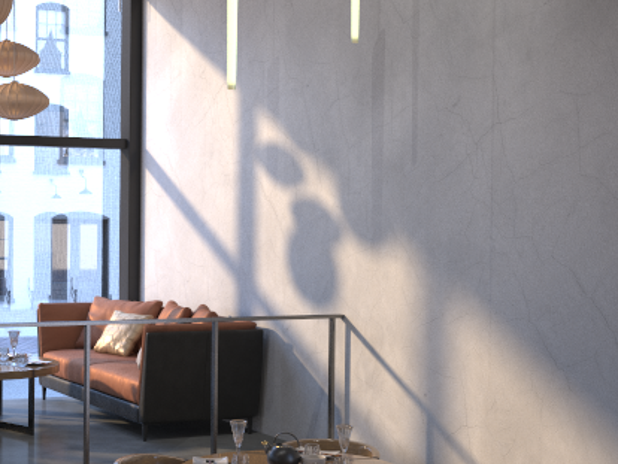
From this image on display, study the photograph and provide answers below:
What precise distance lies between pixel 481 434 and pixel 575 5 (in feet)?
7.04

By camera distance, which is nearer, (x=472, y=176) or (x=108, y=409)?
(x=472, y=176)

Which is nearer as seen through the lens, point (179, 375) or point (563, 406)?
point (563, 406)

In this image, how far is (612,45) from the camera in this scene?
5.89 m

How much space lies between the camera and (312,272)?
814 centimetres

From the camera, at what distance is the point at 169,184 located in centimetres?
1005

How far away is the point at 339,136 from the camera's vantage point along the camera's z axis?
788cm

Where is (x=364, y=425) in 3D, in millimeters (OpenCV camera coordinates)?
(316, 1111, 7620)

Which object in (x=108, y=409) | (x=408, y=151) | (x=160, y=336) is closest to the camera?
(x=408, y=151)

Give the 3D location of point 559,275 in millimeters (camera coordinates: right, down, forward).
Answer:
(1141, 199, 6185)

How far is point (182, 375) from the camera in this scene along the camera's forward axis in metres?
8.33

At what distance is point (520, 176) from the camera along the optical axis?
6433mm

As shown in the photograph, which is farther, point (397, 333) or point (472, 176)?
point (397, 333)

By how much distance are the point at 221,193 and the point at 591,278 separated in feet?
12.4

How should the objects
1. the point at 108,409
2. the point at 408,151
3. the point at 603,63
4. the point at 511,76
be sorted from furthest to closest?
1. the point at 108,409
2. the point at 408,151
3. the point at 511,76
4. the point at 603,63

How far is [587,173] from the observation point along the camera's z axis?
6.03 m

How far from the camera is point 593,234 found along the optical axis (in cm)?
599

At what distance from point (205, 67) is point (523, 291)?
3.85 metres

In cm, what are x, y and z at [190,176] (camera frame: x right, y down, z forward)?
(-88, -41, 972)

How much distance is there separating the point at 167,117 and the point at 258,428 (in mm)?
2658

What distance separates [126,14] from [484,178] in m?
4.77

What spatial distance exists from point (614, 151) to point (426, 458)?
2.10 meters

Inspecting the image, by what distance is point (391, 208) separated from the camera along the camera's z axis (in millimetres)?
7391
